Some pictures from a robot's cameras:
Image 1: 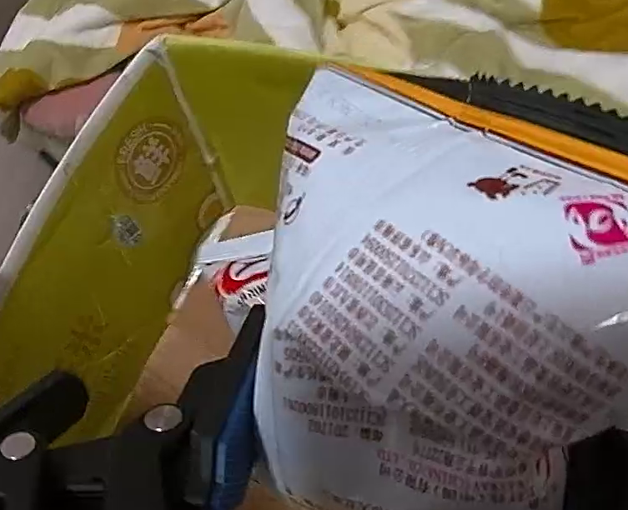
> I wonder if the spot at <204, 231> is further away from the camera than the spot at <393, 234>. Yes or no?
yes
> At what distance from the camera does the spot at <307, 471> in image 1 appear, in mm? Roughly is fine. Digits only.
82
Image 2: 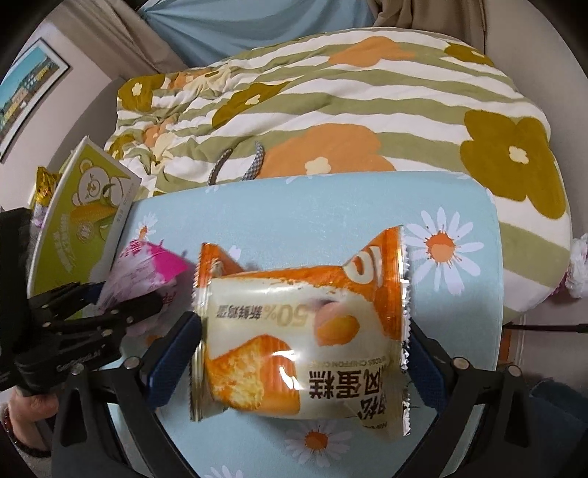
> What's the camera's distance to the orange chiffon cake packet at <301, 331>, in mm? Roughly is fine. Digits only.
83
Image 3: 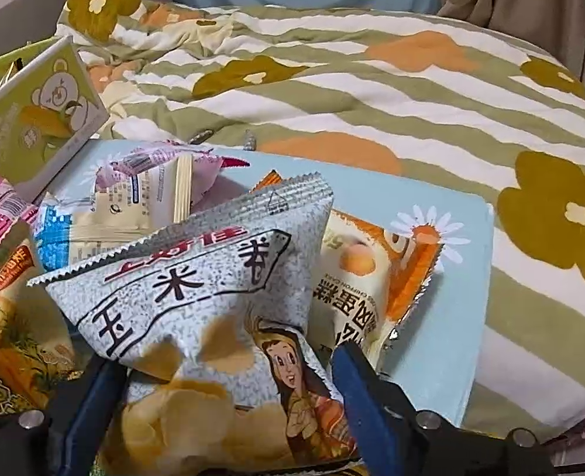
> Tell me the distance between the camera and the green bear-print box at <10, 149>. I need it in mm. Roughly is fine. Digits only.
250
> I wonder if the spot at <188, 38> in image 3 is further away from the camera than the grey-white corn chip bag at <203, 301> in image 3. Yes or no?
yes
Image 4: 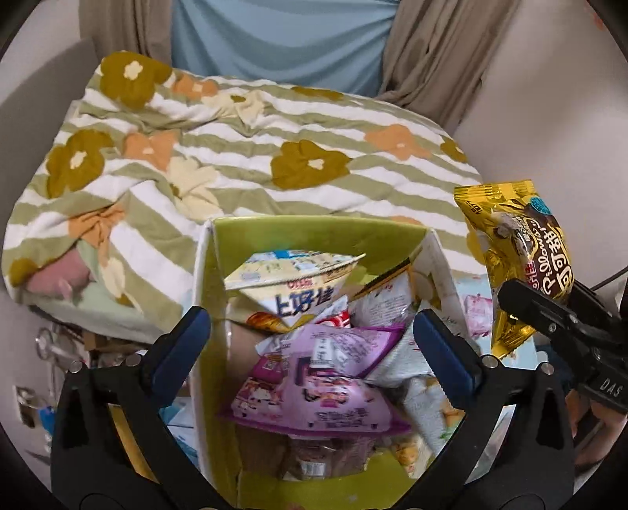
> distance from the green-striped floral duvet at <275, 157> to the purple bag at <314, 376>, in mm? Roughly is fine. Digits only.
657
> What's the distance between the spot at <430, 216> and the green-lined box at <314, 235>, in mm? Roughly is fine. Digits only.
626
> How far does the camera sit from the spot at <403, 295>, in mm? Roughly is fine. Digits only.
226
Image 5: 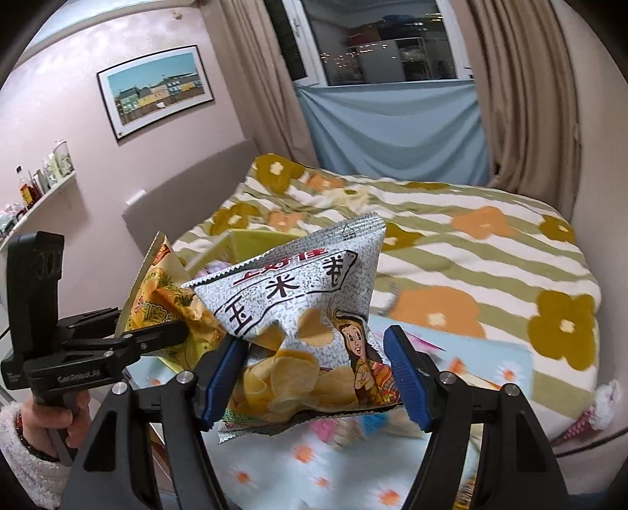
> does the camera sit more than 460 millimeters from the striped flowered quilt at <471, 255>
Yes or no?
yes
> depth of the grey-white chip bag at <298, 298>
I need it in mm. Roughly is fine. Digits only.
92
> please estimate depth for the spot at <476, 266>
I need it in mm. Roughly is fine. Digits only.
657
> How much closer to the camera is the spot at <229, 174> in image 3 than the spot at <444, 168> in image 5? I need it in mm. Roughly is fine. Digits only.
998
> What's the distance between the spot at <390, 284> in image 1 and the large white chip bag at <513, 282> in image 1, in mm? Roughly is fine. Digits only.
16
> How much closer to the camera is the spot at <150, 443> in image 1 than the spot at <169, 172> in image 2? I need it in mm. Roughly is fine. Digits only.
462
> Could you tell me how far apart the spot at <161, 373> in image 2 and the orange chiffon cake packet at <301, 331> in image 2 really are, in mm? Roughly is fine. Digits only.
57
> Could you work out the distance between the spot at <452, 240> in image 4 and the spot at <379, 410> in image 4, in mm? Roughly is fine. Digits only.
720
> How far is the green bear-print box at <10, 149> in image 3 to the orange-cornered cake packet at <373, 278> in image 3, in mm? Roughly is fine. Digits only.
324
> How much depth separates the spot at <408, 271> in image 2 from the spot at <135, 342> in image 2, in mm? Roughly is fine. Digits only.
56
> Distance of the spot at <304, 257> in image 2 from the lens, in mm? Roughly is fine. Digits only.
146
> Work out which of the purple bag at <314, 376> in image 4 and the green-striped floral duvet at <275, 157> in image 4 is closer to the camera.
purple bag
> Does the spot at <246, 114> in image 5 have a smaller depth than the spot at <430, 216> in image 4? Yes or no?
no
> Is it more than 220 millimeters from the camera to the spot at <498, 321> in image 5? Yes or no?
yes
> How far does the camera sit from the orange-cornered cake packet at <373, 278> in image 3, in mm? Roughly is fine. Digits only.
150
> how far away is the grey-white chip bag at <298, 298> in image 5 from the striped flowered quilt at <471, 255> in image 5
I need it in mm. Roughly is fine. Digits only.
802
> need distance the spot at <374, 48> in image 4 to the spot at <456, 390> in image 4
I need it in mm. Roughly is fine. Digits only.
1519
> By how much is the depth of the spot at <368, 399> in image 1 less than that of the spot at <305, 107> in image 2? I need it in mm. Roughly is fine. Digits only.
393
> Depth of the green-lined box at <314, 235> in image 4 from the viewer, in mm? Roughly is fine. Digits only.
250
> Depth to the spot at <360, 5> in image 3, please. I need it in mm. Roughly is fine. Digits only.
1252
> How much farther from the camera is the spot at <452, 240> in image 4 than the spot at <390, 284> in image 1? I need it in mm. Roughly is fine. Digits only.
636
